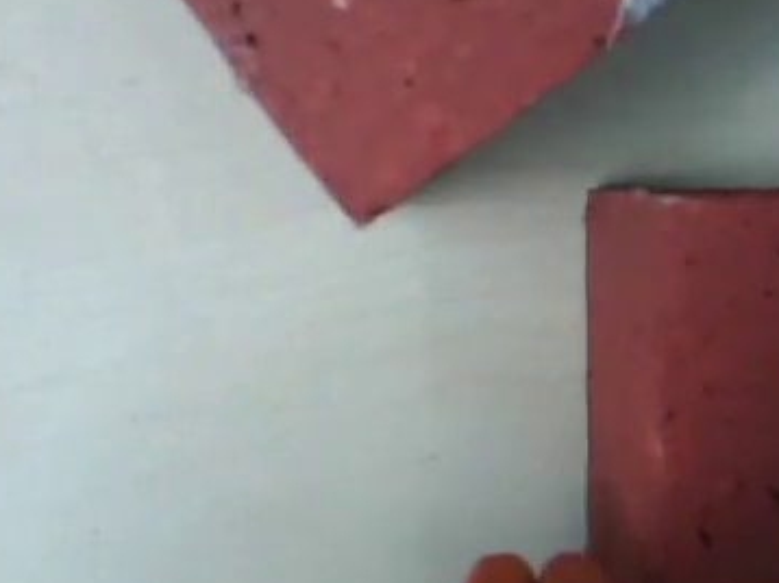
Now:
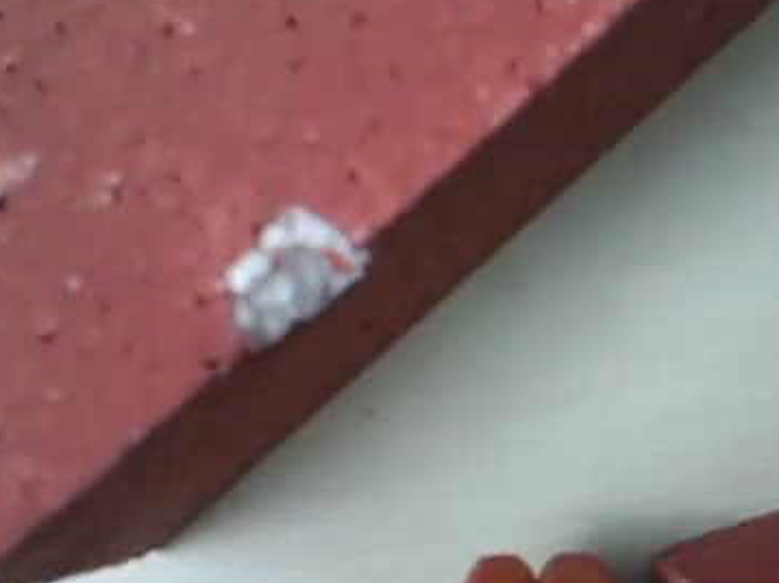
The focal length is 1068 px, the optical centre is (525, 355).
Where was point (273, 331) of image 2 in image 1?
[641, 13]
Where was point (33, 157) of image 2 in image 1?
out of view
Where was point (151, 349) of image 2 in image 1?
[549, 20]
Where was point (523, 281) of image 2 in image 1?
[722, 0]
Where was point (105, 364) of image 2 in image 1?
[508, 29]
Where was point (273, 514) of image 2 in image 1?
[476, 192]
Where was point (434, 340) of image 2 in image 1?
[635, 47]
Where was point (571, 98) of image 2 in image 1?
out of view
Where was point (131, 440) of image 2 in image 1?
[527, 102]
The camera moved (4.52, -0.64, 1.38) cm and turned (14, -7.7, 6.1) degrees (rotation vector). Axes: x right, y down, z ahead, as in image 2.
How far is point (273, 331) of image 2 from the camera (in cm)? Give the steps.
In image 1: (641, 13)
Lens distortion: small
With the camera's turn undone = (641, 13) rotated by (-14, 7.7, -6.1) degrees = (758, 263)
Disparity in x = 758 − 273 = 485 px
Pixels from centre = 758 − 525 = 233 px
Depth = (focal length × move right − pixels from centre × move ahead) ÷ disparity = (1068 × 4.52 − 233 × 1.38) ÷ 485 = (4827.36 − 321.54) ÷ 485 = 4505.82 ÷ 485 = 9.3 cm
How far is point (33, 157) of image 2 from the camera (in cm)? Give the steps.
In image 1: out of view, so can't triangulate
Depth ≈ 9.2 cm
